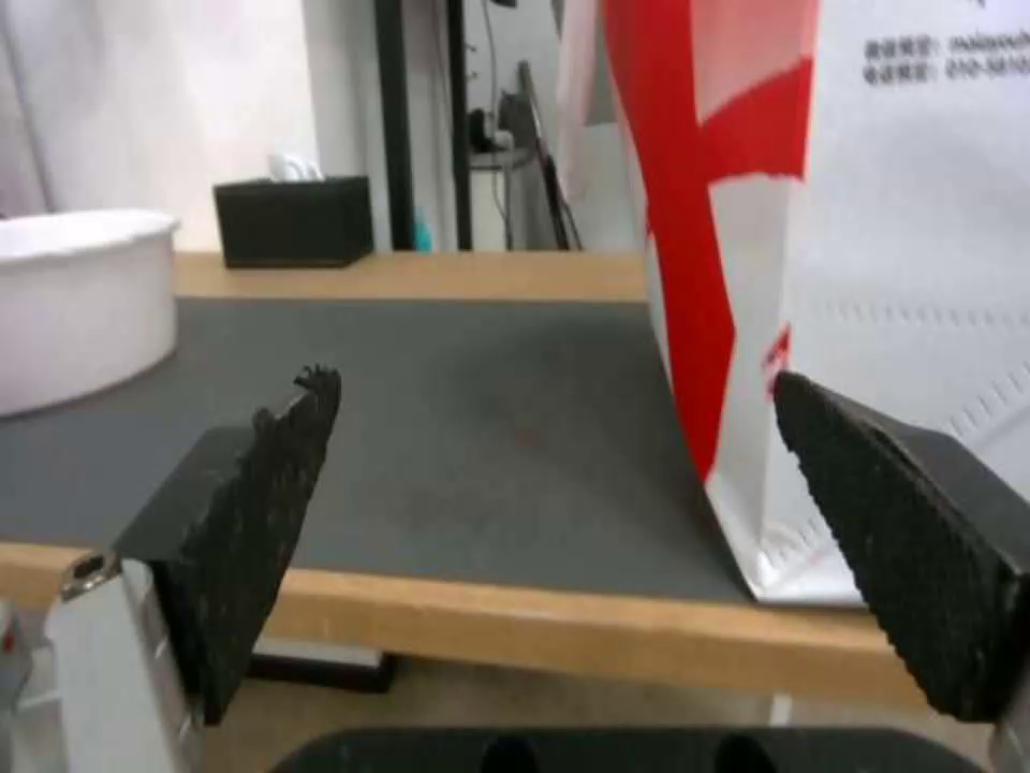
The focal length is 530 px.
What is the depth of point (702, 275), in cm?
24.5
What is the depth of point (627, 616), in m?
0.260
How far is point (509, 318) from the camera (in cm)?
58.1
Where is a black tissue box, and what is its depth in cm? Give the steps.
Position in the image: (312, 221)
Edges: (219, 226), (370, 220)
Size in pixels = √((370 - 219)² + (226 - 220)²) = 151 px
Real size ≈ 22.6 cm
Depth = focal length × real size / size in pixels = 530 × 22.6 / 151 = 79.3 cm
